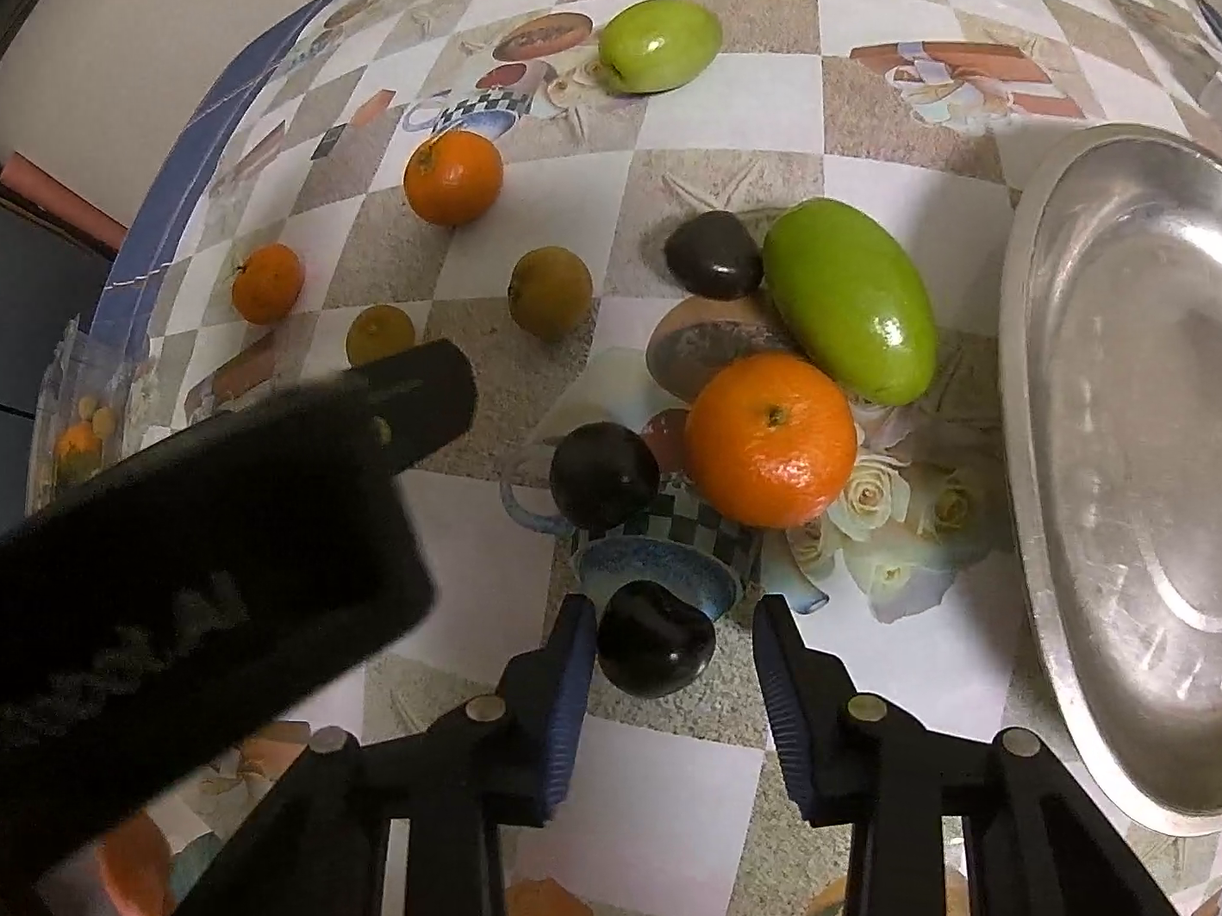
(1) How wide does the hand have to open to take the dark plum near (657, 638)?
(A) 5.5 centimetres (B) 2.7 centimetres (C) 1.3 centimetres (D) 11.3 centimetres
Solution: (B)
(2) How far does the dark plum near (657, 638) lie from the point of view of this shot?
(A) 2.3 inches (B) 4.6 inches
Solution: (B)
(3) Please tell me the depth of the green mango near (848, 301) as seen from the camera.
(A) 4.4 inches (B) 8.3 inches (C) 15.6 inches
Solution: (A)
